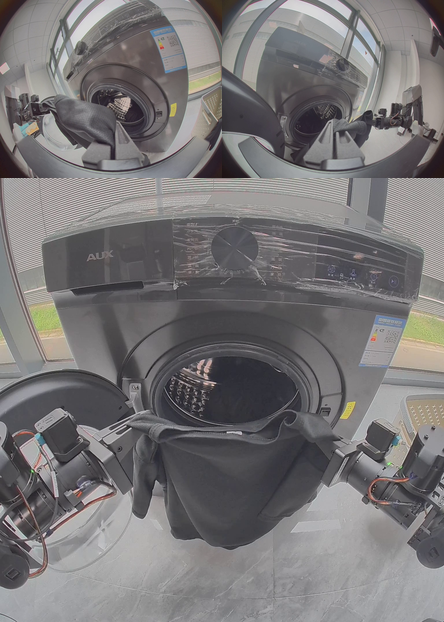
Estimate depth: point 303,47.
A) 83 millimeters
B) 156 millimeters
B
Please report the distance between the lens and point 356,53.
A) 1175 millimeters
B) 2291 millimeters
A
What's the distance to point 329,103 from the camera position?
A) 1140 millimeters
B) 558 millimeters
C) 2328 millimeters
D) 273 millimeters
D
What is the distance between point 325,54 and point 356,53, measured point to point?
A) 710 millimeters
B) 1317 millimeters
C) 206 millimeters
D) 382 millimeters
B
